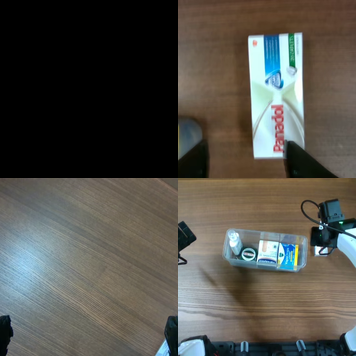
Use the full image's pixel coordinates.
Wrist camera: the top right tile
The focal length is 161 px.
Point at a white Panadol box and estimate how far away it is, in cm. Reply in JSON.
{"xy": [276, 94], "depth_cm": 15.9}
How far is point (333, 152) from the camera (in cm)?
18.1
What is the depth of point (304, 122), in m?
0.180
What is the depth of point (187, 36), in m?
0.178
